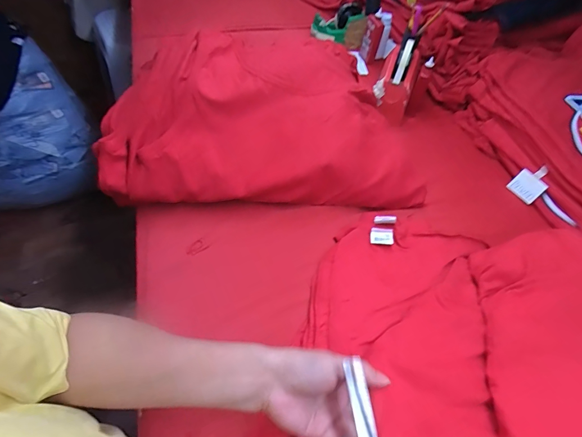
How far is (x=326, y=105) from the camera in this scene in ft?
1.821

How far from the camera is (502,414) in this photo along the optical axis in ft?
1.139

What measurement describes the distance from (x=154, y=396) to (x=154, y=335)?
54 millimetres

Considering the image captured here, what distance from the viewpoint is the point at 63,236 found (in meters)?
1.411

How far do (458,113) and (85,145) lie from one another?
4.588ft

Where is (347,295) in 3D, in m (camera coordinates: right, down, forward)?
(0.076, 0.105, 0.459)

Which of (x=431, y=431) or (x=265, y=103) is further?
(x=265, y=103)

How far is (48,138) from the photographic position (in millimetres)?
1287

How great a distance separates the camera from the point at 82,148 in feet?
4.642

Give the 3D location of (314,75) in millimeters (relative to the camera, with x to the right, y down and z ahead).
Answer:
(39, -239, 568)

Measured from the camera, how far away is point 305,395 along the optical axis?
0.312 metres

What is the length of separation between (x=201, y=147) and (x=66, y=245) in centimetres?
120.4

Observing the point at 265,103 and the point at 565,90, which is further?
the point at 565,90

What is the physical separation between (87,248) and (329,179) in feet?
4.238

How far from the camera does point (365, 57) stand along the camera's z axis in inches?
34.91

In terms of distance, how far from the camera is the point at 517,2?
0.690 meters

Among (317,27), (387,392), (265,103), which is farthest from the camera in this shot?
(317,27)

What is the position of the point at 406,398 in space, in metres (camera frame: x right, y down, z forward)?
(0.114, 0.178, 0.335)

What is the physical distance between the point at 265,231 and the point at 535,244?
37.7 cm

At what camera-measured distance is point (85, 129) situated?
139.9 cm

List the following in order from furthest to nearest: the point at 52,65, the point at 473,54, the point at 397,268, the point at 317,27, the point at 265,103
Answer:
the point at 52,65 > the point at 317,27 > the point at 473,54 > the point at 265,103 > the point at 397,268

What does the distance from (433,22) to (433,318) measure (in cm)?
63.6

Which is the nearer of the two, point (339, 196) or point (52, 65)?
point (339, 196)
